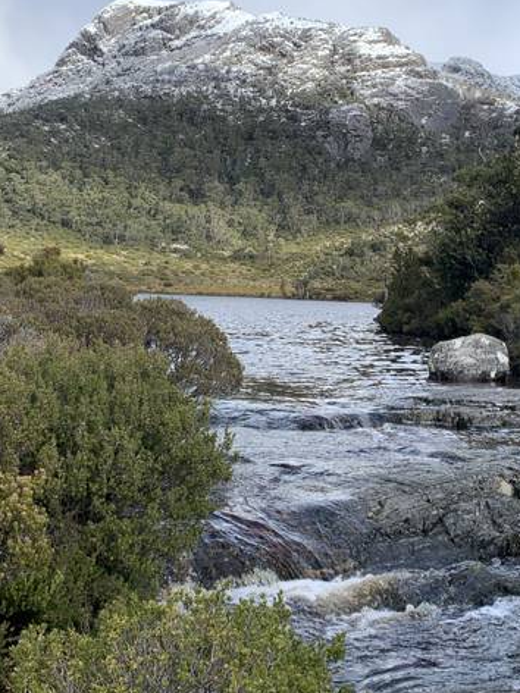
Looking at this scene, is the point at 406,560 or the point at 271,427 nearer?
the point at 406,560

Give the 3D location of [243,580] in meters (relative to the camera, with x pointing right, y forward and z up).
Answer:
(-0.22, 10.73, -3.07)

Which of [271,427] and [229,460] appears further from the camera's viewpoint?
[271,427]

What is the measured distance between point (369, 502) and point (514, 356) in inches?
866

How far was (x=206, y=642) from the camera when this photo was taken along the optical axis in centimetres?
529

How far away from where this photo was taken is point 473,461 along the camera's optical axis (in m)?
15.7

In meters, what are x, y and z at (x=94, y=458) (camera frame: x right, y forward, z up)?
(-1.80, 8.88, -1.22)

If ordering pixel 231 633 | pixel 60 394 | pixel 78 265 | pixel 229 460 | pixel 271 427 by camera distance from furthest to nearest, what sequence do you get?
pixel 78 265 → pixel 271 427 → pixel 229 460 → pixel 60 394 → pixel 231 633

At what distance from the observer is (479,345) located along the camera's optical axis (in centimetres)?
3223

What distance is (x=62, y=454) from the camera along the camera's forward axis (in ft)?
30.6

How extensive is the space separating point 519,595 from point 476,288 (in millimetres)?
34988

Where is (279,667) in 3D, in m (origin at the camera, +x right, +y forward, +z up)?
(0.13, 5.18, -2.02)

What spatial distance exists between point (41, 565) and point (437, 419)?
52.1 feet

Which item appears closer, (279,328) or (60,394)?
(60,394)

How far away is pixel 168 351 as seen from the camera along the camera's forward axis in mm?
22176

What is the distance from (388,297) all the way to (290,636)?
5669 cm

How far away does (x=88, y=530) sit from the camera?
8349mm

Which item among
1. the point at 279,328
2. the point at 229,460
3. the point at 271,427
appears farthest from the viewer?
the point at 279,328

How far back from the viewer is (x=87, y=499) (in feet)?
29.1

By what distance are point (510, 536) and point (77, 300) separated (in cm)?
1921

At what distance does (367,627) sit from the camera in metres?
9.59

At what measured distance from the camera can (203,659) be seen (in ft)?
16.7

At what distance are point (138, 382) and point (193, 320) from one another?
12235 mm
